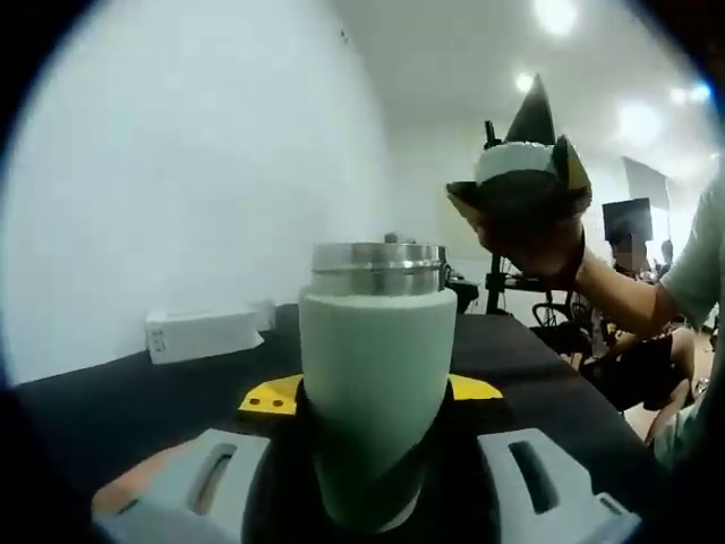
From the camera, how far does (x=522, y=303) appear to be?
209.0cm

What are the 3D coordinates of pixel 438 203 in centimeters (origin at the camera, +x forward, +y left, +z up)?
(224.9, -70.9, 68.1)

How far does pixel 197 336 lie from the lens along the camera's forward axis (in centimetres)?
27.9

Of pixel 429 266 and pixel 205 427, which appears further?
pixel 205 427

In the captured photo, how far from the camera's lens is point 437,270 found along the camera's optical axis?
0.079m

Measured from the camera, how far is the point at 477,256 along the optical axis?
2.197 metres

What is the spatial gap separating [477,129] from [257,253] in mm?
2534

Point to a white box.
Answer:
(204, 333)

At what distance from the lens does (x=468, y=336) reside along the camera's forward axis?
447 mm

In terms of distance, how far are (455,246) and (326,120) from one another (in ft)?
5.709

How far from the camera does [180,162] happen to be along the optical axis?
324mm

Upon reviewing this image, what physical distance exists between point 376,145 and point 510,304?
1.991m

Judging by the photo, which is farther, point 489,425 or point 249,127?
point 249,127

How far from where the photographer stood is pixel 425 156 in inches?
88.03

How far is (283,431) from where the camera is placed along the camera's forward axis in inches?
2.39

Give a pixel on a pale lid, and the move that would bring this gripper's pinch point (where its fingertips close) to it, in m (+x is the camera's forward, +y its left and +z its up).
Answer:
(514, 159), offset (-0.025, -0.081, 0.110)

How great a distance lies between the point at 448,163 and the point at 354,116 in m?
1.304

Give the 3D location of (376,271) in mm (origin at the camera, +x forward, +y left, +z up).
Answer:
(69, -3, 0)

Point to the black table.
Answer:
[137,398]

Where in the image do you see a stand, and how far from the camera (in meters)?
(500,283), 0.759 meters

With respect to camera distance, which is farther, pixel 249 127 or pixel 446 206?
pixel 446 206
